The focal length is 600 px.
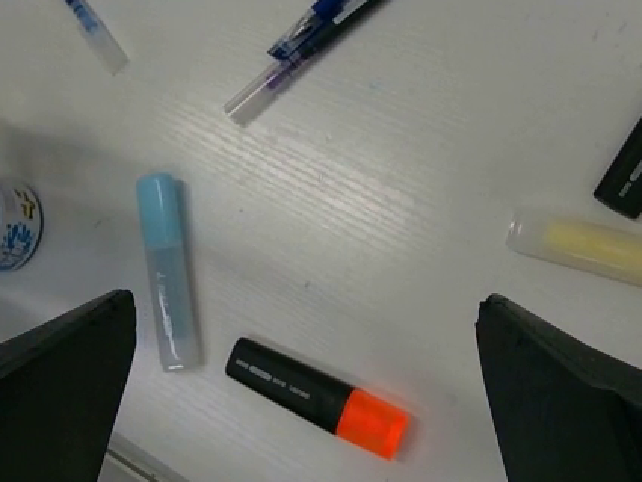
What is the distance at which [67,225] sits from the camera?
38.9cm

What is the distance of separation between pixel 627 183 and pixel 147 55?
294 millimetres

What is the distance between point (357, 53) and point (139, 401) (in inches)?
9.71

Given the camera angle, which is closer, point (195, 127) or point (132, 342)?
point (132, 342)

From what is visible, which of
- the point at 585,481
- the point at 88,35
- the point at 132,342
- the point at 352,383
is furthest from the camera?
the point at 88,35

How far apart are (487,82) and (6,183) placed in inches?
11.81

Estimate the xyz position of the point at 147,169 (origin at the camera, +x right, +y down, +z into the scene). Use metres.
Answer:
(-0.110, -0.045, 0.375)

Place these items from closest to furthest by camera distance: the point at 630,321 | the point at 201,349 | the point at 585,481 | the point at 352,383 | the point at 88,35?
1. the point at 585,481
2. the point at 630,321
3. the point at 352,383
4. the point at 201,349
5. the point at 88,35

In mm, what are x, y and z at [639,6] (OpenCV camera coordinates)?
(166, -122, 302)

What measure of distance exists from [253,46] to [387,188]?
12.3 centimetres

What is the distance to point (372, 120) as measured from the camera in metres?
0.338

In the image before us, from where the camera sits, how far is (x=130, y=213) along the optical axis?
0.376 meters

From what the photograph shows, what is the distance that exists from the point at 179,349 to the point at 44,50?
0.228 metres

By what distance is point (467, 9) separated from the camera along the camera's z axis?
1.073 ft

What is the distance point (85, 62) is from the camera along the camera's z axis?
39.5 cm

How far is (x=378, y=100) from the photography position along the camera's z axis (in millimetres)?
337

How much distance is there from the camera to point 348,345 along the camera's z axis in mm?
332

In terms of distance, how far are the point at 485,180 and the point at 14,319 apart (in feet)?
1.031

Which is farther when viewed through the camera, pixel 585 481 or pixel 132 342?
pixel 132 342

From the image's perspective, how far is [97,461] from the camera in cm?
12.7

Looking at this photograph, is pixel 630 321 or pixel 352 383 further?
pixel 352 383

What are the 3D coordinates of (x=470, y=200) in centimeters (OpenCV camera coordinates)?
(8.1, -2.2, 31.9)

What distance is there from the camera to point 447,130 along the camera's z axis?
0.325 meters
